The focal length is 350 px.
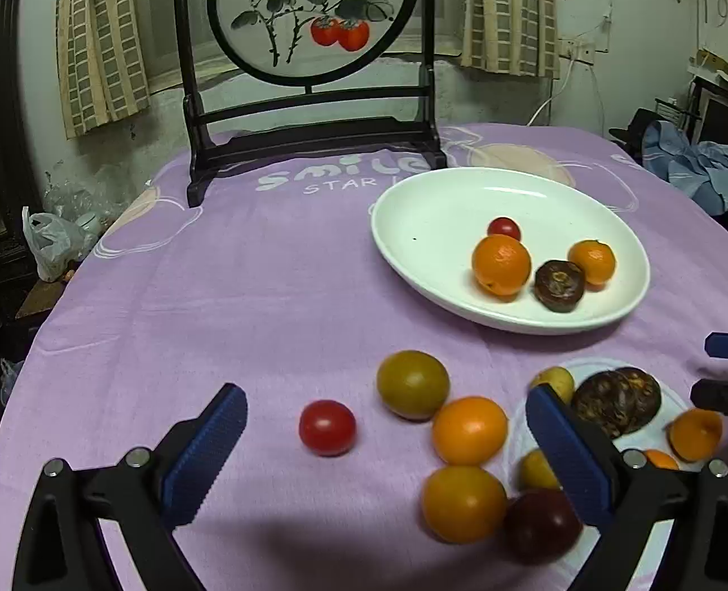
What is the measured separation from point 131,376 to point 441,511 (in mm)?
217

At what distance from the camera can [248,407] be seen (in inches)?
7.55

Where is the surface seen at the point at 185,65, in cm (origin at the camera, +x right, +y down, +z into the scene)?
(-25.2, -31.1, 35.1)

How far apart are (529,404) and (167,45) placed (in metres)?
1.27

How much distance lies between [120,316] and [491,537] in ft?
1.01

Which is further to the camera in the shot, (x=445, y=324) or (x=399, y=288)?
(x=399, y=288)

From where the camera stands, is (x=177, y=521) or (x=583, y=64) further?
(x=583, y=64)

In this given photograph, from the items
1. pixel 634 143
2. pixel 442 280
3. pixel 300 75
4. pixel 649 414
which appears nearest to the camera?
pixel 649 414

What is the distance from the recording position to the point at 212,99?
0.89m

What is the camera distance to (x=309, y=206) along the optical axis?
1.194ft

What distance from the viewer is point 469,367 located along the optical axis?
0.21 metres

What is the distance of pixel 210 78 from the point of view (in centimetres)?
84.2

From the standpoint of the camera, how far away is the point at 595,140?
53.5 centimetres

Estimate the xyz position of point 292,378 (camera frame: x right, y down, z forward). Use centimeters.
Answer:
(-4.5, 5.1, 20.8)

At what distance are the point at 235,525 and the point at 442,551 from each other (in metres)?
0.10

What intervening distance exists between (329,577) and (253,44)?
55.8 centimetres

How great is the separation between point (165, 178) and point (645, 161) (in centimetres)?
133.2

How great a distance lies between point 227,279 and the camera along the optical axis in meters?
0.28

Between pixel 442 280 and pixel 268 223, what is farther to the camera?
pixel 268 223

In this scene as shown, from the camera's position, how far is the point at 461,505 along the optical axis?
11.9 centimetres

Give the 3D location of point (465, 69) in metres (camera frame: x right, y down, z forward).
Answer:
(0.318, -0.731, 0.913)

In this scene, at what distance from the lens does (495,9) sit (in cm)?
62.1

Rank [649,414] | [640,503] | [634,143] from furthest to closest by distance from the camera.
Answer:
[634,143]
[649,414]
[640,503]
